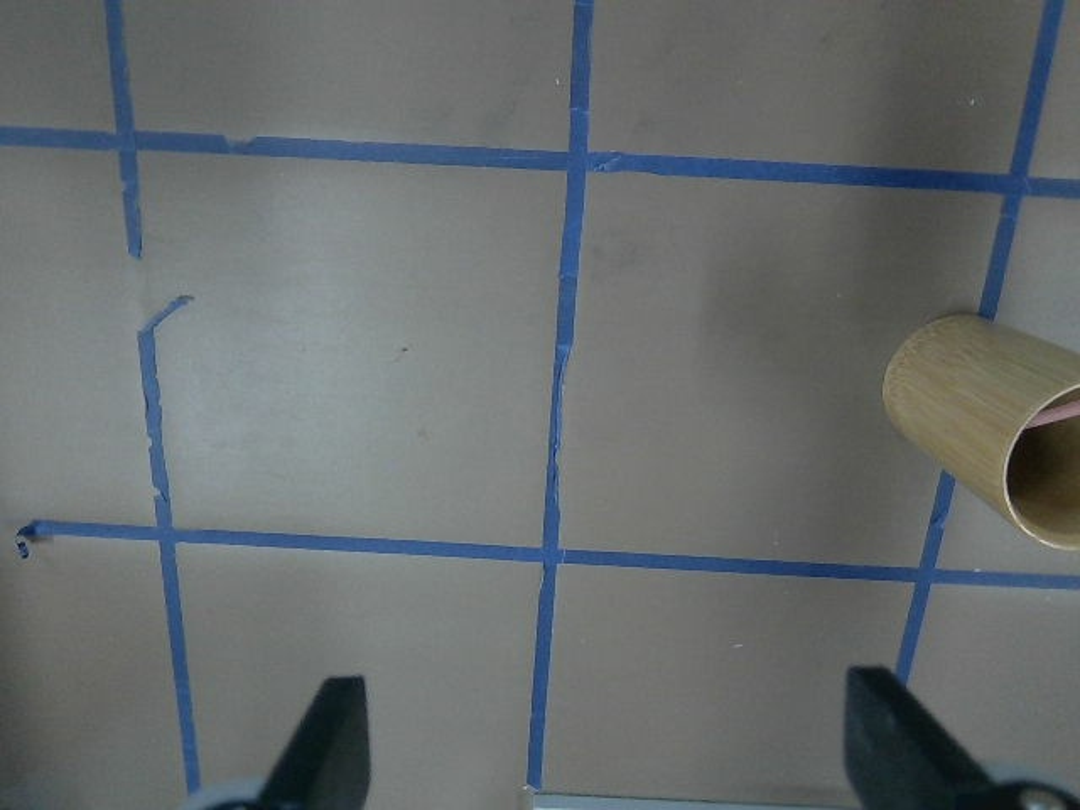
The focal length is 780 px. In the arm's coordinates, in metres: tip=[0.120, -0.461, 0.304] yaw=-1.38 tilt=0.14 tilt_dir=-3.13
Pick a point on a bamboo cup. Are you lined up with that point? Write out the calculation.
Bamboo cup: pixel (969, 380)
Spot straight below the gripper: (577, 373)
Gap right in the picture ≈ 0.187 m
Gap up in the picture ≈ 0.009 m
Picture right, in the arm's axes = (cos(yaw), sin(yaw)) = (cos(-1.38), sin(-1.38)) = (0.190, -0.982)
Picture up, in the arm's axes = (-sin(yaw), cos(yaw)) = (0.982, 0.190)
Move = gap right × picture right + gap up × picture up = 0.187 × (0.190, -0.982) + 0.009 × (0.982, 0.190) = (0.044, -0.182) m
New position = tip + move = (0.120, -0.461) + (0.044, -0.182) = (0.164, -0.643) m
Length of the move = √(0.044² + (-0.182)²) = 0.187 m
Lined up (within 0.02 m)? 0.187 ≥ 0.02, so no
